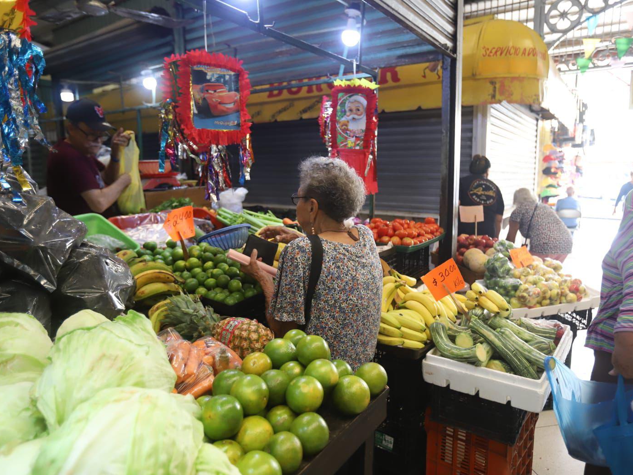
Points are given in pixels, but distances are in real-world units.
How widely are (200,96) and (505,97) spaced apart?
485 cm

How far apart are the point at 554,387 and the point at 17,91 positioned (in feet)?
8.04

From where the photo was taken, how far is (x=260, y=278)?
8.64ft

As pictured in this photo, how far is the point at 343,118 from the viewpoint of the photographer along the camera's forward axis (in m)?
4.39

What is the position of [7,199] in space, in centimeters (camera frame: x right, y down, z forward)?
(-114, -14, 157)

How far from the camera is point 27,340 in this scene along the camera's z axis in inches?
40.7

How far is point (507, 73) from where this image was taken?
6091 millimetres

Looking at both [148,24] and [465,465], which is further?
[148,24]

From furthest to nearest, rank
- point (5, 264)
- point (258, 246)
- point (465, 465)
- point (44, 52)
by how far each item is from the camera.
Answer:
1. point (44, 52)
2. point (258, 246)
3. point (465, 465)
4. point (5, 264)

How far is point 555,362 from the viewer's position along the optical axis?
6.61ft

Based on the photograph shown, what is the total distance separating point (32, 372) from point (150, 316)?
1.45 meters

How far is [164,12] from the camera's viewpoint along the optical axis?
22.3 ft

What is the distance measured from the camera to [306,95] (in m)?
7.48

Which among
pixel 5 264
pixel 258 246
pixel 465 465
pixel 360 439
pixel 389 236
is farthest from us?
pixel 389 236

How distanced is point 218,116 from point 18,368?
8.97ft

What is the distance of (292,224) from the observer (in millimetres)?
4271

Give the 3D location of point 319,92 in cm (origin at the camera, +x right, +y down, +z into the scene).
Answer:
(6, -256, 730)

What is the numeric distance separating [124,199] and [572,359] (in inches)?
199

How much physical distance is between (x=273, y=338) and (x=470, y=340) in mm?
1248

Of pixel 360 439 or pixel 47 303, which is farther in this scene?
pixel 47 303

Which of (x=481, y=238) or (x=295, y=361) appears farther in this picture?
(x=481, y=238)

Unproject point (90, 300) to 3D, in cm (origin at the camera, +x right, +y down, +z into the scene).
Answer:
(-92, 25, 171)

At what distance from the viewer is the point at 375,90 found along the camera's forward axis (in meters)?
4.49
